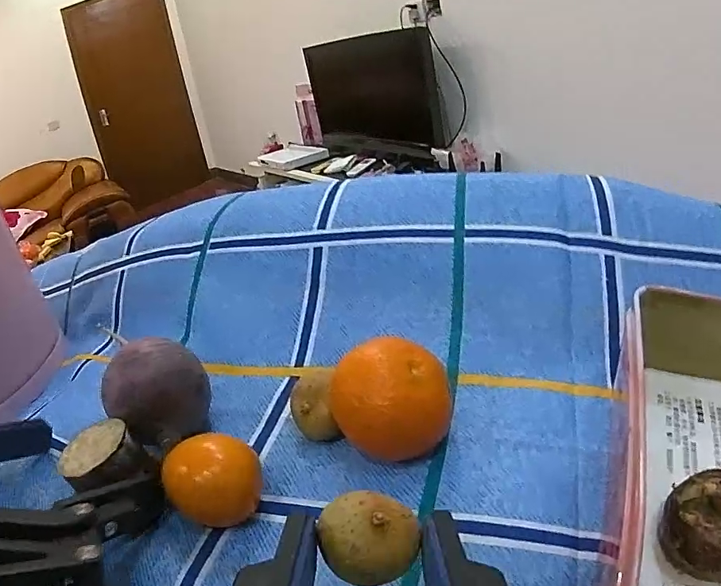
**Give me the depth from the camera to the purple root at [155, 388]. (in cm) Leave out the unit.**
19.1

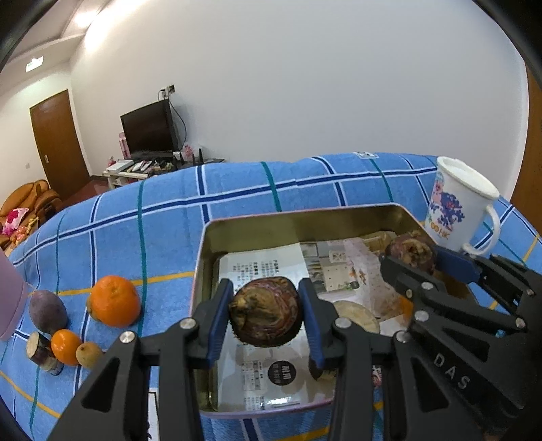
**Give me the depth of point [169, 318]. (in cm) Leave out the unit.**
15.5

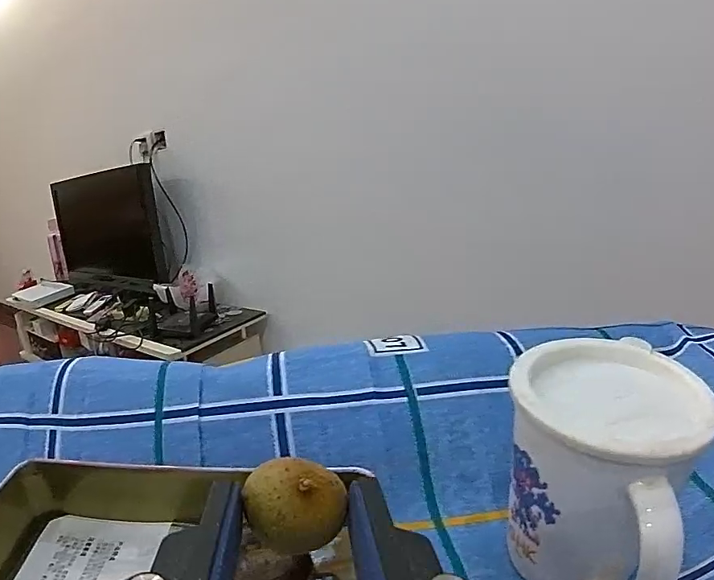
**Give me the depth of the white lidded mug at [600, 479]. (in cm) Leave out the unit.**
15.9

